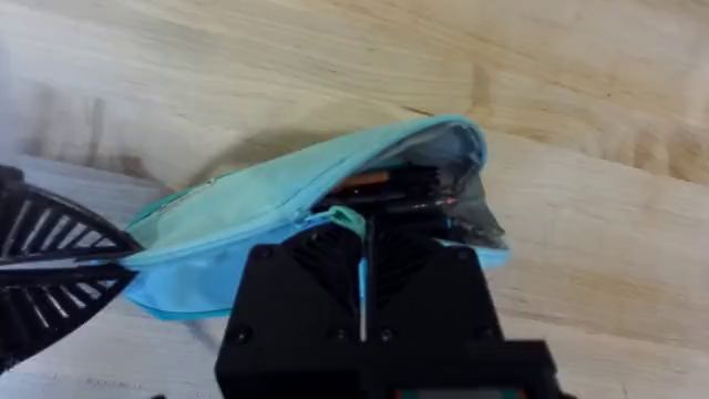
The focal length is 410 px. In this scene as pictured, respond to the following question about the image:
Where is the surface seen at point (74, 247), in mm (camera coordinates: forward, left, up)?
(172, 121, -23)

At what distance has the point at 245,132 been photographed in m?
0.280

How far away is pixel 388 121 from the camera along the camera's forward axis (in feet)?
0.971

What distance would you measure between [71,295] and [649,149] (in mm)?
403

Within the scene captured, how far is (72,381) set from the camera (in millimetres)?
267

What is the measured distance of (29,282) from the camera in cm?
16.6

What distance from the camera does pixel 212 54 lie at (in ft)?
0.902

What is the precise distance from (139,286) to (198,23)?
0.174 metres

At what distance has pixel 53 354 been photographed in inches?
10.42

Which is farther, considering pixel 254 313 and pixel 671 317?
pixel 671 317

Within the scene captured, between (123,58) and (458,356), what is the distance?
27.5cm

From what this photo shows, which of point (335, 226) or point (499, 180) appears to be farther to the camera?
point (499, 180)

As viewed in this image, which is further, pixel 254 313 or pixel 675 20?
pixel 675 20

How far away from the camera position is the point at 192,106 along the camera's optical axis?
0.274 m

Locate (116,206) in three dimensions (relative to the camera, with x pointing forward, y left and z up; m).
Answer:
(0.268, 0.160, -0.009)

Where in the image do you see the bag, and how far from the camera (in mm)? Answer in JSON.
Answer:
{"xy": [299, 200], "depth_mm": 202}

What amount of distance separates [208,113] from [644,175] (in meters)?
0.342

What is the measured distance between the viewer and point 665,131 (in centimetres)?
33.3
